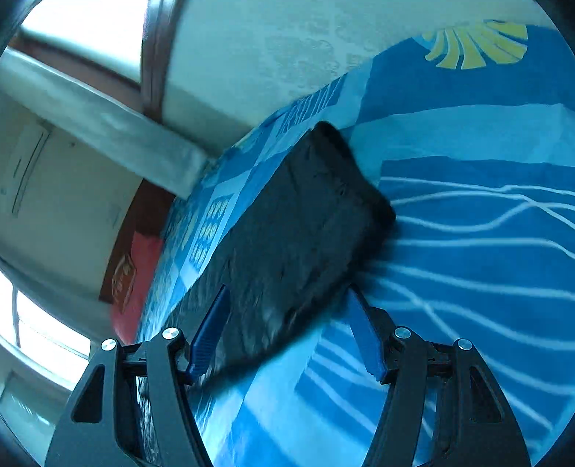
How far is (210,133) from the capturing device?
51.3cm

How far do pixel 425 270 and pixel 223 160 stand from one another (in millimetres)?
564

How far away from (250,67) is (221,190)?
265 millimetres

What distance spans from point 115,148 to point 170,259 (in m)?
0.460

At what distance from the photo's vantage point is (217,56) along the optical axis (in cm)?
26.5

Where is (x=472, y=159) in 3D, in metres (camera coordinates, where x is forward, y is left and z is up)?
(0.080, -0.093, 0.037)

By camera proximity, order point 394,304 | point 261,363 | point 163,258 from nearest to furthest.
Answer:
point 394,304 → point 261,363 → point 163,258

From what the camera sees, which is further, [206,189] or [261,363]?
[206,189]

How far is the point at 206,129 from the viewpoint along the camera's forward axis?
0.500 m

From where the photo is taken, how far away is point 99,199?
1.333 metres

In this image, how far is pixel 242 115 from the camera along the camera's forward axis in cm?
40.8

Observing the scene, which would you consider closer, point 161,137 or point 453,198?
point 453,198

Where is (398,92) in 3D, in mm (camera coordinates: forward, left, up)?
(135, -87, 110)

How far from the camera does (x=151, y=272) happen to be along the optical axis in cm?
118.1

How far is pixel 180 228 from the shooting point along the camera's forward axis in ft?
2.771

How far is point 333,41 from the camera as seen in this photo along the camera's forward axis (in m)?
0.180

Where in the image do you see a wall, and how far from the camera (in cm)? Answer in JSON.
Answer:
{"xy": [269, 51], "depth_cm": 23.0}

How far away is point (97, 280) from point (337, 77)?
6.732ft
